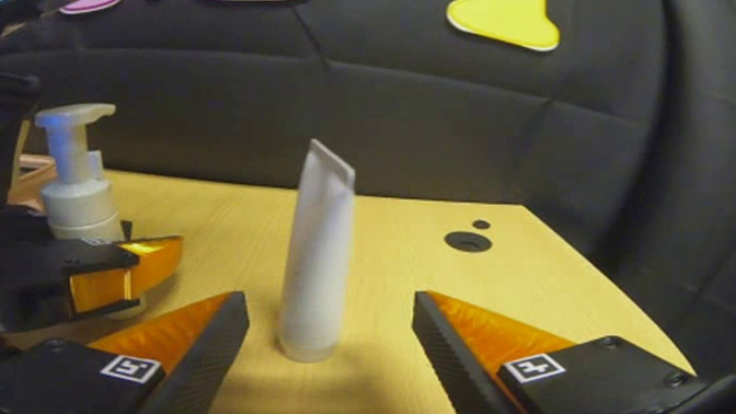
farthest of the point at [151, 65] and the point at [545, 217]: The point at [545, 217].
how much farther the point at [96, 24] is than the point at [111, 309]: 5.7 inches.
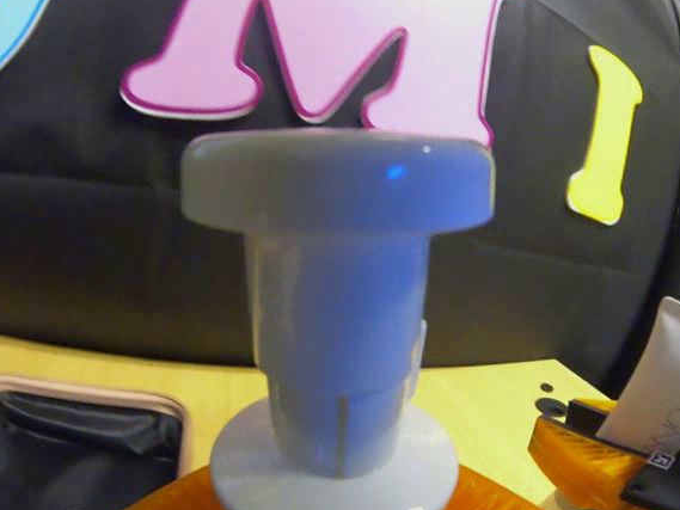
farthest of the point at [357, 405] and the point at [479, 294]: The point at [479, 294].
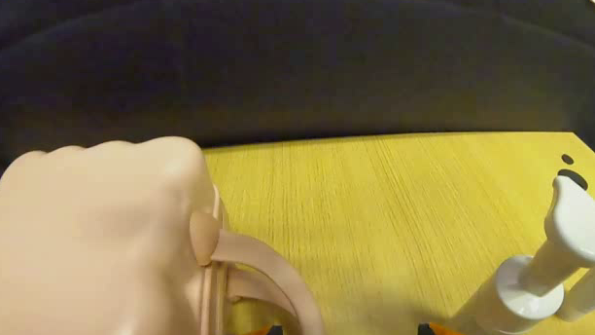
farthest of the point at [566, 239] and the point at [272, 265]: The point at [272, 265].
